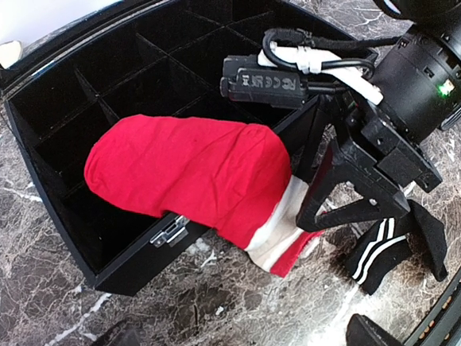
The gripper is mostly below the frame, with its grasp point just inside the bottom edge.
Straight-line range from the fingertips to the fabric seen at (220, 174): 10 centimetres.
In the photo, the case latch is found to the left of the gripper.
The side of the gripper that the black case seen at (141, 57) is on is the left.
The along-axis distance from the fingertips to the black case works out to 28 centimetres.
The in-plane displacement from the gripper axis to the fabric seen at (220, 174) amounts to 1 centimetre left and 3 centimetres up.
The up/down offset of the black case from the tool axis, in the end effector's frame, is 12 centimetres up.
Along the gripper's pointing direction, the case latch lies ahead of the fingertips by 8 centimetres.
